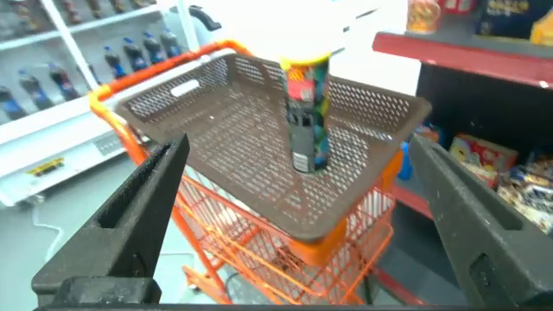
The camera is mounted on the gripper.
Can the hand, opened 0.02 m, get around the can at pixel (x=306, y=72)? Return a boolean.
false
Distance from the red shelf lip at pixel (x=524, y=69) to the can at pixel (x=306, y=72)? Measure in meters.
0.369 m
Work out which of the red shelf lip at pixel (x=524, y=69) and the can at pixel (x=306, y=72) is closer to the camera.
the can
